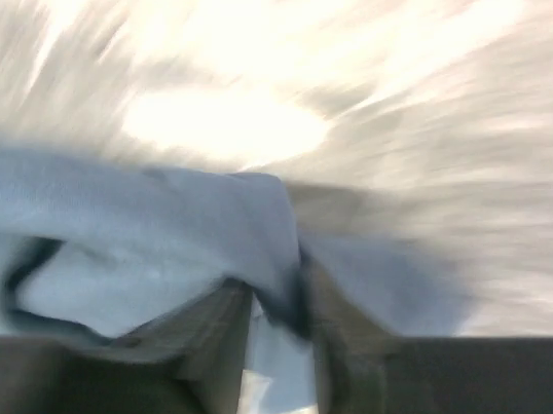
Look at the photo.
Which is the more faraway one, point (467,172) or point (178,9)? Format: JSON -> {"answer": "point (178,9)"}
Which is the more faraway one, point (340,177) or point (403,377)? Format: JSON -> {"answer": "point (340,177)"}
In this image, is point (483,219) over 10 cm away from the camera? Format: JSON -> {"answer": true}
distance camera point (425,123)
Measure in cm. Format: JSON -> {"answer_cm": 23.1}
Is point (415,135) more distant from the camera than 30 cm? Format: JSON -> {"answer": false}
